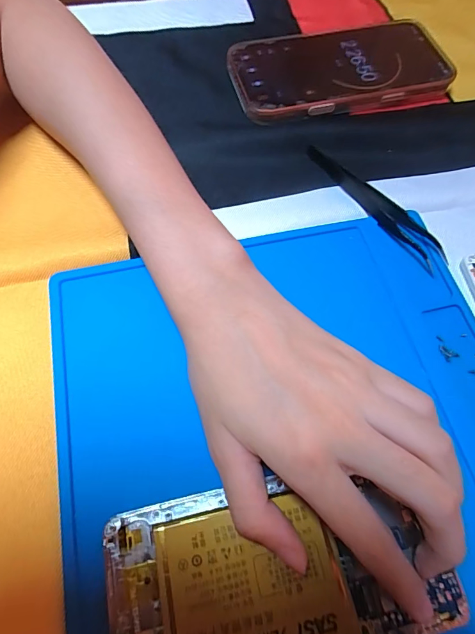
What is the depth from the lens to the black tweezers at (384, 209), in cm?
24.1
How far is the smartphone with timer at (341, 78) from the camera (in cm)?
29.2
